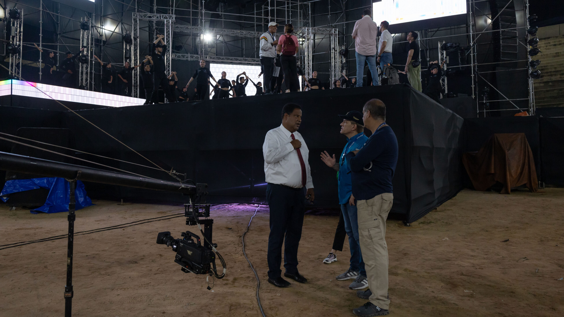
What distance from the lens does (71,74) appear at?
1215 cm

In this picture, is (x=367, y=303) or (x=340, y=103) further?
(x=340, y=103)

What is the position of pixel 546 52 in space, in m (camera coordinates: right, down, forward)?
(13.07, -5.25, 17.02)

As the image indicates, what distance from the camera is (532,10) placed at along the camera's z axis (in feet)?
53.3

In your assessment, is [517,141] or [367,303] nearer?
[367,303]

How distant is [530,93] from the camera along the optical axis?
13.1 meters

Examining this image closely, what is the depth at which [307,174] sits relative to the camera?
345 cm

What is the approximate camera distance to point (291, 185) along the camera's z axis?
323cm

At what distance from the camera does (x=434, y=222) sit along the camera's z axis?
5918 millimetres

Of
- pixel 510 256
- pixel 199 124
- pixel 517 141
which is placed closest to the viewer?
pixel 510 256

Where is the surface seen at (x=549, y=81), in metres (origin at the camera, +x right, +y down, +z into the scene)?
(12.30, -3.53, 15.81)

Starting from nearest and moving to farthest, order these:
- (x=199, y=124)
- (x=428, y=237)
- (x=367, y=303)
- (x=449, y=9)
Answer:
1. (x=367, y=303)
2. (x=428, y=237)
3. (x=199, y=124)
4. (x=449, y=9)

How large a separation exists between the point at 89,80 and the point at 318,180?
12.2 meters

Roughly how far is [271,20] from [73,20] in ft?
31.8

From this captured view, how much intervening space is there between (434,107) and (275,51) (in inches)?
150

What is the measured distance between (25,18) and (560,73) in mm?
23596

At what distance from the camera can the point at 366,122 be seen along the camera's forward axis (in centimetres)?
280

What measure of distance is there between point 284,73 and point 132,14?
1116 centimetres

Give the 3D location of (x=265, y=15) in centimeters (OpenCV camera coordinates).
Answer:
(-94, -808, 1938)

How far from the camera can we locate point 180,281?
3.34m

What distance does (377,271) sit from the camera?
2.54 metres

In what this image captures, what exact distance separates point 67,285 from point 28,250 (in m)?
3.13

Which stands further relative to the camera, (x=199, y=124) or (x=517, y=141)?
(x=517, y=141)
